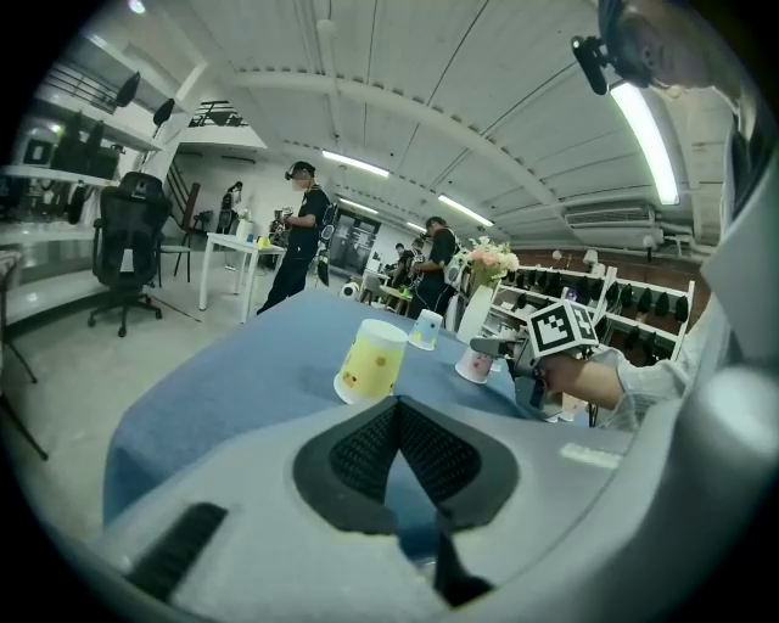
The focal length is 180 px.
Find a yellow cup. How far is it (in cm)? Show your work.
Pixel: (371, 359)
Edge pixels: (347, 353), (398, 377)
Span in pixels = √((398 - 347)² + (377 - 353)²) = 56 px
Actual span ≈ 6.0 cm
Distance = focal length · actual span / span in pixels = 180 · 6.0 / 56 = 19.3 cm
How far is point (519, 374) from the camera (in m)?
0.24
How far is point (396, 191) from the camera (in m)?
4.19
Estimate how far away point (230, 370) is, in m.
0.14
